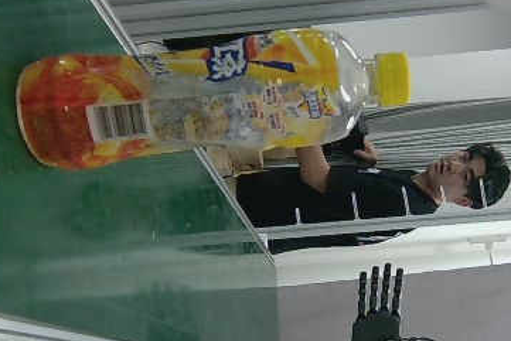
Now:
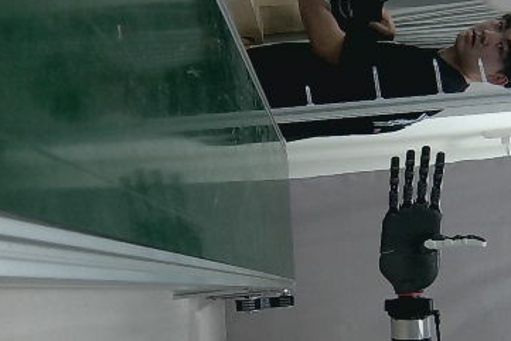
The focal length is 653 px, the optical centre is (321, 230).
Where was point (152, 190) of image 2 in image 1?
[168, 316]
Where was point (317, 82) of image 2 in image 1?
[306, 205]
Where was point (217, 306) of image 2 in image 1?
out of view
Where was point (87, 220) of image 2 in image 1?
[137, 336]
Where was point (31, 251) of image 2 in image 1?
out of view
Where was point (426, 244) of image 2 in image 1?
out of view
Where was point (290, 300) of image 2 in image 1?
out of view
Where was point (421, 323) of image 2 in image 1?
out of view
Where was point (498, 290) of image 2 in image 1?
out of view
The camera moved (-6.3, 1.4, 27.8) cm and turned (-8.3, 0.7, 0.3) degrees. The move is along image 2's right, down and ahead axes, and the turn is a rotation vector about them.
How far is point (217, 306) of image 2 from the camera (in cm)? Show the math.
Match in image 1: out of view, so can't triangulate
Depth by eye ≈ 151.0 cm
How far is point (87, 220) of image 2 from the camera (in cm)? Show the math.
Match in image 1: (137, 336)
Lens distortion: small
With the camera's turn undone = (137, 336) rotated by (8.3, -0.7, -0.3) degrees = (131, 242)
Shift in x = 131 − 87 = 44 px
Pixels from centre = 131 − 321 = -190 px
Depth = (focal length × move right − pixels from centre × move ahead) / shift = (653 × (-6.3) − (-190) × 27.8) / 44 = (-4113.9 − (-5282)) / 44 = 1168.1 / 44 = 26.5 cm
